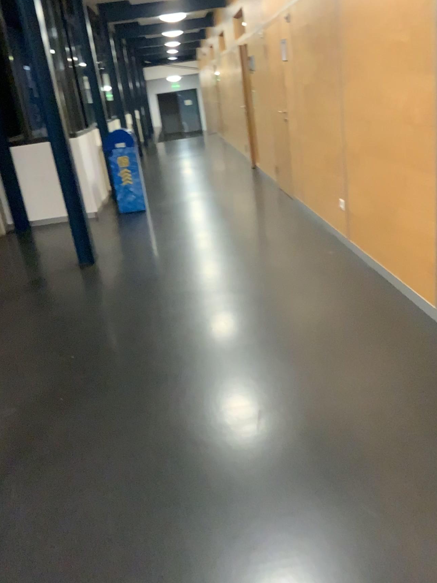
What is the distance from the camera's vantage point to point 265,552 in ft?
5.75

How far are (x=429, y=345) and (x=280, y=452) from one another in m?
1.14

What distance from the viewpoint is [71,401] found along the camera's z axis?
2.81m

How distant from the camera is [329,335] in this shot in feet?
10.3

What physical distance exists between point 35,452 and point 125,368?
29.7 inches

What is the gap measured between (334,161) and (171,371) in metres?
2.54

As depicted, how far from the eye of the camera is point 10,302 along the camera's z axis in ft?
14.6

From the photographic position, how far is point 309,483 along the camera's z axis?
6.63 ft

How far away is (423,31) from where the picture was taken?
2.69 metres

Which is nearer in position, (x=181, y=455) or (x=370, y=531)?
(x=370, y=531)

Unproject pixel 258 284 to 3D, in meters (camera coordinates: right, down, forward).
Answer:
(0.30, -0.06, 4.08)

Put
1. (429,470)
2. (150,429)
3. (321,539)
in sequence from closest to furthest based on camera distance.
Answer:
(321,539)
(429,470)
(150,429)

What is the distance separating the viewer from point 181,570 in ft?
5.69

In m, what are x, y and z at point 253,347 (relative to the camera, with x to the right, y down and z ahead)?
(0.20, 0.32, 3.13)

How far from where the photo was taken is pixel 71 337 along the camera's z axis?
3.59 meters

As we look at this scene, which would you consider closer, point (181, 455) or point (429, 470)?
point (429, 470)

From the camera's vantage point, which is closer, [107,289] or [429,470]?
[429,470]

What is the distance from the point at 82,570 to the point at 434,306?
2.31 metres

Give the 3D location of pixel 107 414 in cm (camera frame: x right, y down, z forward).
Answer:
(-54, 59, 266)

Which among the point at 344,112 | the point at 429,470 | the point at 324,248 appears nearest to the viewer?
the point at 429,470

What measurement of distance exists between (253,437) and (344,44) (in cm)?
300

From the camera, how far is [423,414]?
91.3 inches

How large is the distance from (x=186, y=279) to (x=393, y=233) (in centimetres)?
165
